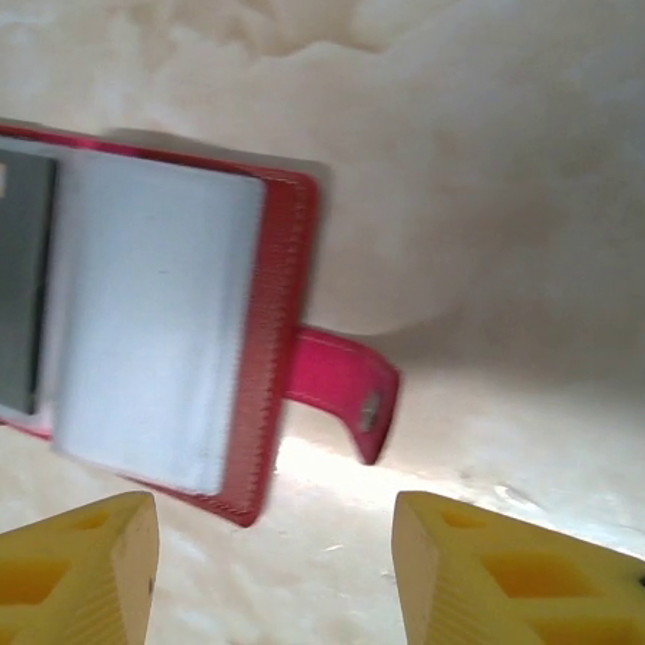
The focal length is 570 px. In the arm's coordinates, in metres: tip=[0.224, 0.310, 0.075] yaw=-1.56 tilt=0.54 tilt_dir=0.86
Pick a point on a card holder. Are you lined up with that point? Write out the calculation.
Card holder: at (274, 328)
Where the gripper would land: (368, 419)
Error right in the picture ≈ -0.027 m
Error up in the picture ≈ 0.023 m
Picture right, in the arm's axes = (cos(yaw), sin(yaw)) = (cos(-1.56), sin(-1.56)) = (0.011, -1.000)
Picture up, in the arm's axes = (-sin(yaw), cos(yaw)) = (1.000, 0.011)
Move = error right * picture right + error up * picture up = -0.027 * (0.011, -1.000) + 0.023 * (1.000, 0.011) = (0.023, 0.027) m
Target = tip + move = (0.224, 0.310) + (0.023, 0.027) = (0.247, 0.337) m
Distance to move = sqrt(0.023^2 + 0.027^2) = 0.035 m
Lined up (within 0.02 m)? 0.035 >= 0.02, so no
